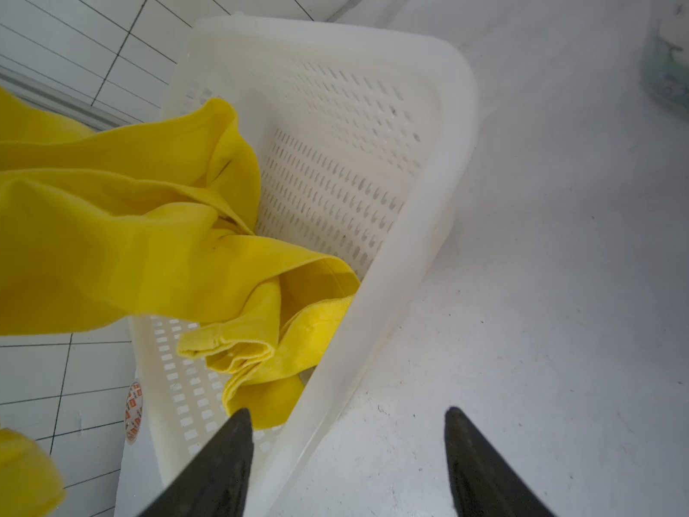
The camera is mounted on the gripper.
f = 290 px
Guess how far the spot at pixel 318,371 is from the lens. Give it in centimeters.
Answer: 12.9
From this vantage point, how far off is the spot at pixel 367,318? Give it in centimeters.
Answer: 11.9
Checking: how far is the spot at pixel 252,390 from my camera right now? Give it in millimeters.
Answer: 203
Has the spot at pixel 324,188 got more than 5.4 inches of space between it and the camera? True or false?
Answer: true
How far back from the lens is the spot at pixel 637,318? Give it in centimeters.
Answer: 13.0
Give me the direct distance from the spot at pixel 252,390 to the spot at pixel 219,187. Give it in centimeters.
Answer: 14.7
